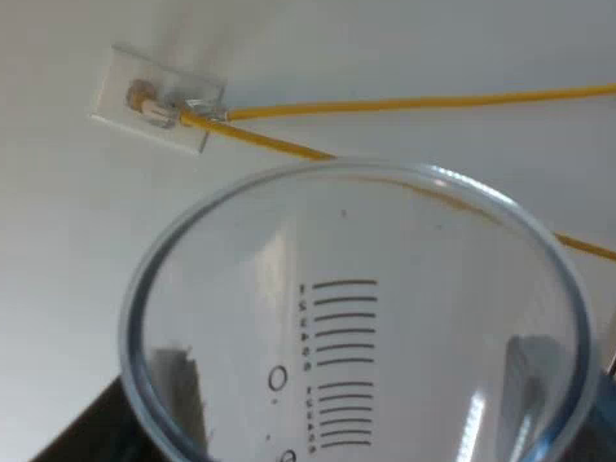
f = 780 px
Input: How far away does pixel (x=66, y=8) sit from the point where this was shot? Answer in a sentence.
Output: The depth is 753 mm.
Input: Let me know the depth of the white wall plate seen at (x=157, y=100). Tell me briefly.
Output: 780 mm from the camera.
Input: Quick one: depth of pixel (x=601, y=155)? Answer in a sentence.
Output: The depth is 926 mm.
Input: Where along the depth axis is pixel (x=45, y=62), counting from the camera? Tell me briefly.
Output: Depth: 763 mm.
